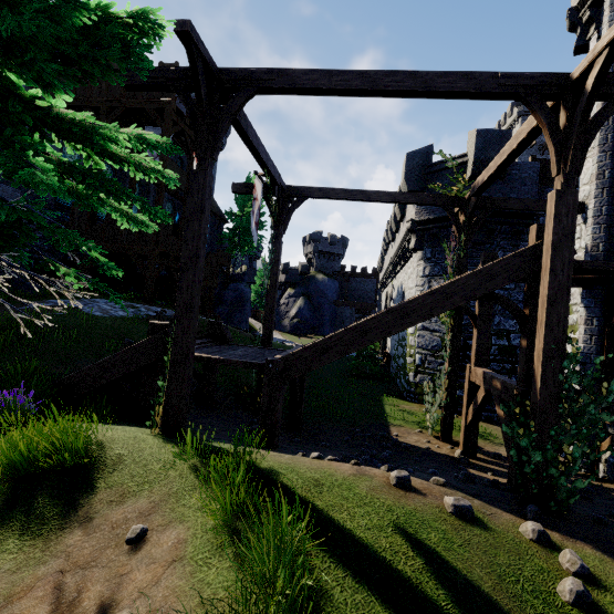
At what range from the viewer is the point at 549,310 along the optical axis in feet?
17.7

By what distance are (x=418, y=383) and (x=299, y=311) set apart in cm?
3984

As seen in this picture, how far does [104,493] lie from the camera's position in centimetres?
449

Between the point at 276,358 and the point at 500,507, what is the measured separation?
14.8ft

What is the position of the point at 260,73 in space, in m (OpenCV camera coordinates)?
(-0.80, -4.12, 6.22)

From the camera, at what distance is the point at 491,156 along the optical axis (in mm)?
13498

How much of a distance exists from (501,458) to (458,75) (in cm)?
951

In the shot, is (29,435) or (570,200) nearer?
(29,435)

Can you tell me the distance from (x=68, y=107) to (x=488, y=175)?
2320cm

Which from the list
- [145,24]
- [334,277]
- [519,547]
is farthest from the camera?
[334,277]

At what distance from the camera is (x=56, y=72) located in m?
3.42

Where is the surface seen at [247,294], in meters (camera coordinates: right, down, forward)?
(-6.77, -1.45, 40.99)

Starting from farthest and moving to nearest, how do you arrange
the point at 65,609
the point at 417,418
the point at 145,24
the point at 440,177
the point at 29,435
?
the point at 440,177 > the point at 417,418 > the point at 29,435 > the point at 145,24 > the point at 65,609

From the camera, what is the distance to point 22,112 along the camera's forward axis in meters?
4.36

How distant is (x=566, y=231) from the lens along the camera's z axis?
538cm

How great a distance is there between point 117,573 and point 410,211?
1764 cm

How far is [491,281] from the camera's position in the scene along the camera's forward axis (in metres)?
6.69

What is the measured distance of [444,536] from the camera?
3930 millimetres

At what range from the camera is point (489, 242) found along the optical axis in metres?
14.2

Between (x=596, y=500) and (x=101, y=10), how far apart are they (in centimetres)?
1083

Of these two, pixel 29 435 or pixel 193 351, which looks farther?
pixel 193 351

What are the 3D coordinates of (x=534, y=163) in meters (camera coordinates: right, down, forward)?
(9.13, -5.76, 13.73)

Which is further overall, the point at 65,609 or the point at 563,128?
the point at 563,128
